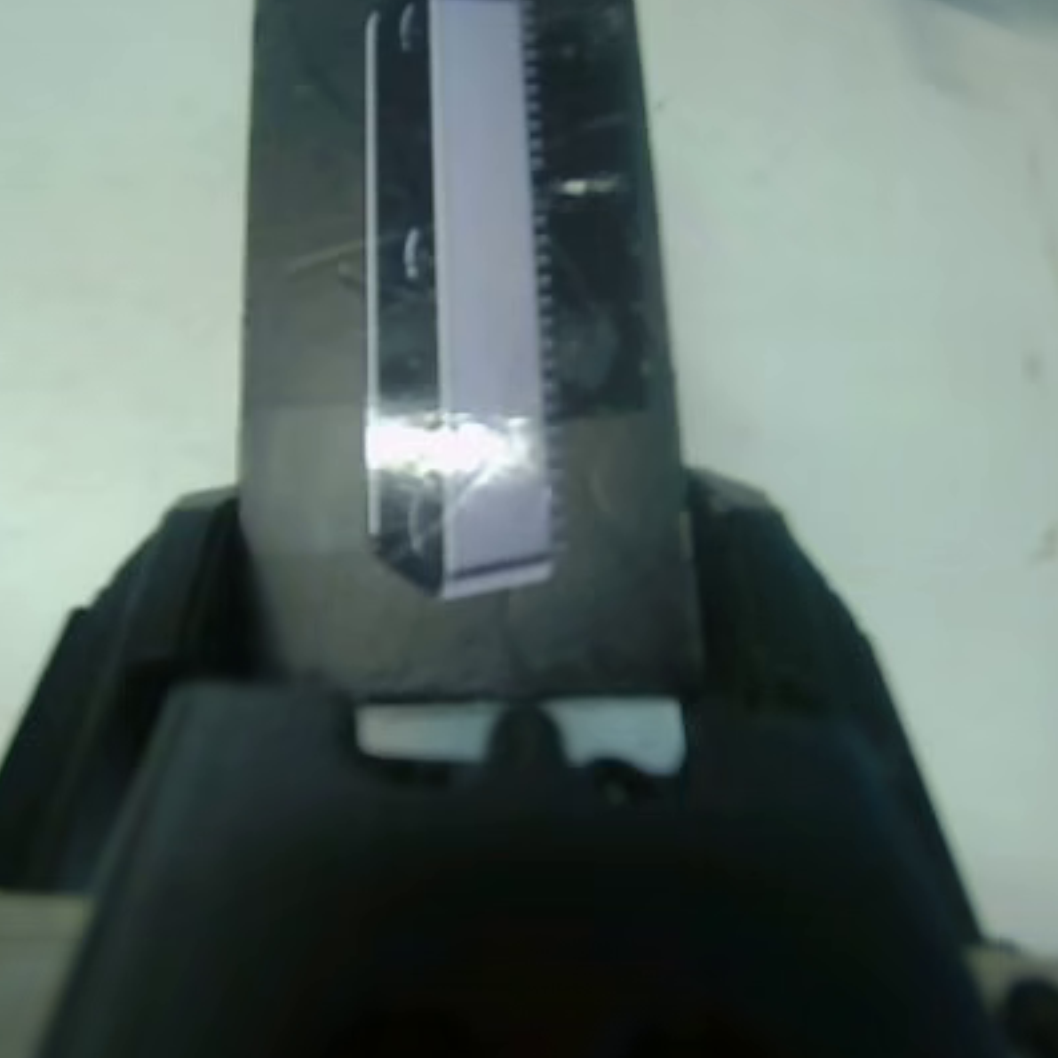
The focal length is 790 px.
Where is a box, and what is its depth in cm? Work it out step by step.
Location: (465, 486)
Edges: (246, 330), (660, 297)
Apparent size = √((660 - 246)² + (330 - 297)²) = 415 px
True size ≈ 5.4 cm
Distance from the camera = focal length · true size / apparent size = 790 · 5.4 / 415 = 10.3 cm
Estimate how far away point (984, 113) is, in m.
0.255
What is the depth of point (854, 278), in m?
0.224
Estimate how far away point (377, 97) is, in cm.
10.8
